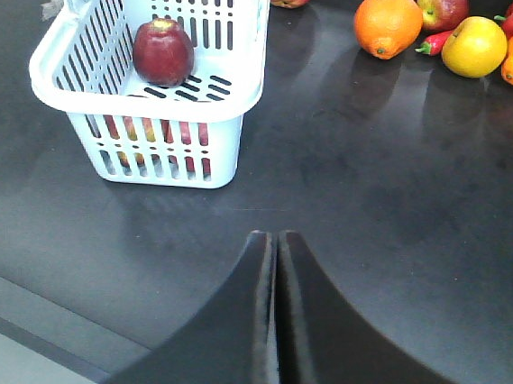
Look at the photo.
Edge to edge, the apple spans 7.2 centimetres.
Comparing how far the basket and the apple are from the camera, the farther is the apple.
